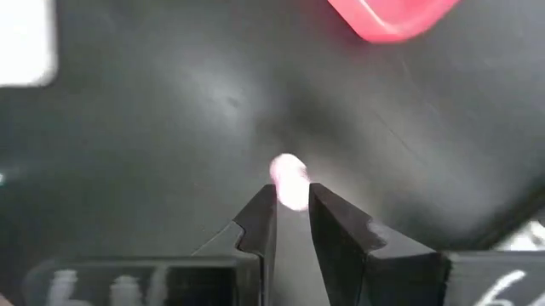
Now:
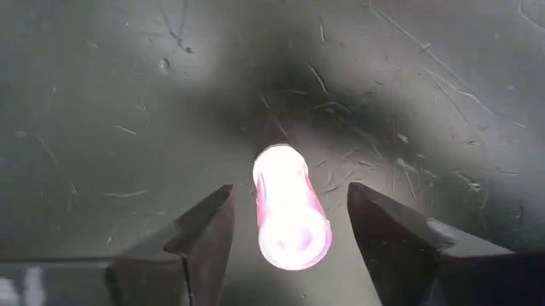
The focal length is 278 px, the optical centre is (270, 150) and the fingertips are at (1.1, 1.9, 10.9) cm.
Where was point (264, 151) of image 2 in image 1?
[277, 156]
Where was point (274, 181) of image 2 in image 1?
[284, 177]
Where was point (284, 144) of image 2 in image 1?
[290, 153]
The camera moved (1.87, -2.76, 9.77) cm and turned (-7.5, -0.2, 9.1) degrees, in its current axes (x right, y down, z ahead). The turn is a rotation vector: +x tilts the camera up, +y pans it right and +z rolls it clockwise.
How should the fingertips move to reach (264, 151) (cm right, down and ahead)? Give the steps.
In image 1: (277, 156)
Lens distortion: small
With the camera's turn undone = (277, 156) rotated by (7.5, 0.2, -9.1) degrees = (276, 118)
Shift in y = 118 - 151 = -33 px
Pixels from centre = 118 - 150 = -32 px
Depth = (focal length × move down - pixels from centre × move ahead) / shift = (278 × (-2.76) - (-32) × 9.77) / (-33) = (-767.28 - (-312.64)) / (-33) = -454.64 / (-33) = 13.8 cm
Right of the camera = (x - centre x) × depth / focal length = (264 - 270) × 13.8 / 278 = -0.3 cm
Down from the camera = (y - centre y) × depth / focal length = (151 - 150) × 13.8 / 278 = 0.0 cm
From the fingertips = (right, down, depth) - fingertips = (-0.3, 0.0, 13.8) - (1.1, 1.9, 10.9) = (-1.4, -1.9, 2.9) cm
Between the fingers? no
